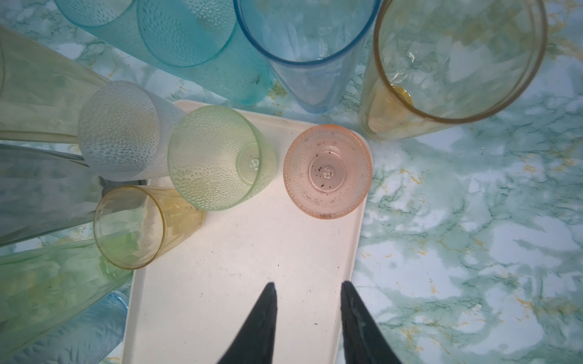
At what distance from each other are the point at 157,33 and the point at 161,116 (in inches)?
2.19

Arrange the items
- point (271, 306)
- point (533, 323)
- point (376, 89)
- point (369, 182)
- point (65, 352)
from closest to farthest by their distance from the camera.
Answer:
point (271, 306) → point (376, 89) → point (369, 182) → point (65, 352) → point (533, 323)

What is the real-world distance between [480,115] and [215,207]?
0.575 ft

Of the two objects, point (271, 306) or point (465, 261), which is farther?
point (465, 261)

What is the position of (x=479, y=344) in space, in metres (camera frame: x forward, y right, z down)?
(0.235, 0.197, 0.182)

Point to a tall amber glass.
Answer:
[457,63]

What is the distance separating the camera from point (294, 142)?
17.3 centimetres

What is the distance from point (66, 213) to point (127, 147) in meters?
0.096

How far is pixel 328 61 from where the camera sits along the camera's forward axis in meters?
0.111

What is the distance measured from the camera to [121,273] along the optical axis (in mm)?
248

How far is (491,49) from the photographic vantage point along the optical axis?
0.412 feet

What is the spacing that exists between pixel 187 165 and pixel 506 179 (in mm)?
325

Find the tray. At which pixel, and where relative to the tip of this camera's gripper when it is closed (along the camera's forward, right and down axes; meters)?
[236, 299], offset (0.166, -0.090, 0.097)

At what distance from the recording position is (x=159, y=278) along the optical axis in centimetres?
27.0

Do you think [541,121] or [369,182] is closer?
[369,182]

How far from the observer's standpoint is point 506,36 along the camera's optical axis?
0.382 feet

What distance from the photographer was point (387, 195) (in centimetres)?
24.4

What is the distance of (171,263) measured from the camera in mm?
268

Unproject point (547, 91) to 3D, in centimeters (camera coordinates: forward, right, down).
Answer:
(22.6, 26.6, -9.0)
